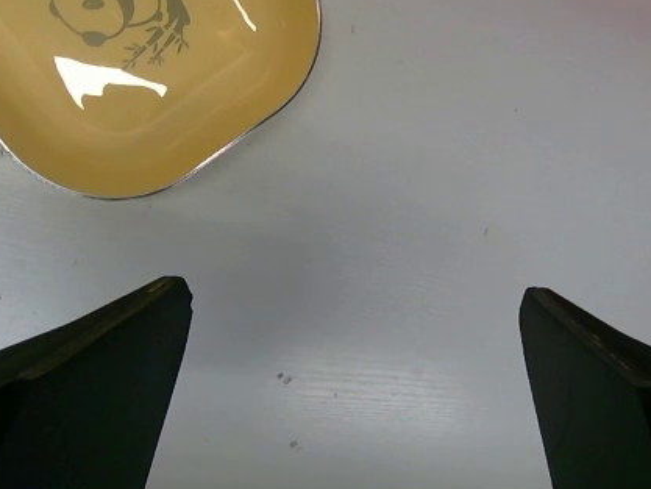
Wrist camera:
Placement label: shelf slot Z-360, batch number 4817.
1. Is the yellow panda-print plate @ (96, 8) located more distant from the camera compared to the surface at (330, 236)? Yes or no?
no
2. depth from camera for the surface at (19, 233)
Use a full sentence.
From the viewpoint of this photo, the surface at (19, 233) is 28.1 centimeters away.
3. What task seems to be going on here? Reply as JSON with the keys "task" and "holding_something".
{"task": "possibly approaching a plate to pick it up, though the photo alone doesn't make this certain", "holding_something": false}
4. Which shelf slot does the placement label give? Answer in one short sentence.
The label gives shelf slot Z-360.
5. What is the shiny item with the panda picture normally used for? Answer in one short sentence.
It is normally used for holding or serving food.
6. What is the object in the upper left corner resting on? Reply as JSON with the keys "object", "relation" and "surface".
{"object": "yellow plate", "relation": "on", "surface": "light grey tabletop"}
